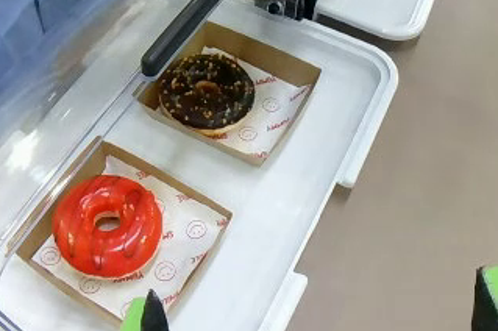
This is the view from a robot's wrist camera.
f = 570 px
Question: distance camera the red-glazed donut seen at 111,253
1. 66 cm
2. 42 cm
Answer: 2

Question: What width must the gripper clear to close on the red-glazed donut seen at 111,253?
1. 18 cm
2. 9 cm
3. 4 cm
4. 36 cm
Answer: 2

Question: Does a 20 cm opening suffice to grasp the chocolate donut seen at 205,89 across its width?
1. No
2. Yes
Answer: 2

Question: If I drew a straight line from the red-glazed donut seen at 111,253 to the chocolate donut seen at 205,89, how long would it be?
1. 28 cm
2. 13 cm
3. 19 cm
Answer: 3

